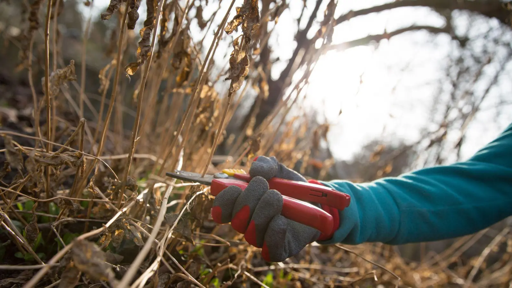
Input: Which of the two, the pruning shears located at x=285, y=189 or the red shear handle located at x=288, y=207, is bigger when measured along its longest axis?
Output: pruning shears
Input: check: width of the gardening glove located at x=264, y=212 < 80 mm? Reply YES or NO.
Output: NO
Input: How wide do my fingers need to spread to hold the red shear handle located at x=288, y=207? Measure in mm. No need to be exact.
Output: 22
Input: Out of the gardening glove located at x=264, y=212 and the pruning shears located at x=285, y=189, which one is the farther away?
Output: pruning shears
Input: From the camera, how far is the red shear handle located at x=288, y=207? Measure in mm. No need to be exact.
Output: 387
